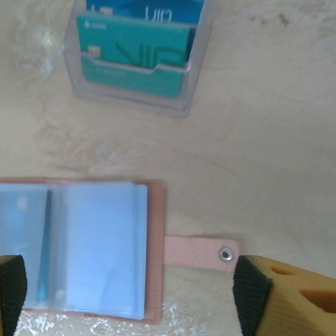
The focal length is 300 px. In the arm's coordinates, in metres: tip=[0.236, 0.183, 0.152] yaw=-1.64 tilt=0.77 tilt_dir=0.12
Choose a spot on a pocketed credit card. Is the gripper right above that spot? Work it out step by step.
Pocketed credit card: at (21, 236)
Spot straight below the gripper: (165, 257)
Gap right in the image ≈ -0.116 m
Gap up in the image ≈ 0.015 m
Image right, in the arm's axes = (cos(yaw), sin(yaw)) = (cos(-1.64), sin(-1.64)) = (-0.069, -0.998)
Image up, in the arm's axes = (-sin(yaw), cos(yaw)) = (0.998, -0.069)
Move = gap right × image right + gap up × image up = -0.116 × (-0.069, -0.998) + 0.015 × (0.998, -0.069) = (0.023, 0.115) m
Goal = tip + move = (0.236, 0.183) + (0.023, 0.115) = (0.259, 0.298) m
Distance to move = √(0.023² + 0.115²) = 0.117 m
Lined up (within 0.02 m)? 0.117 ≥ 0.02, so no
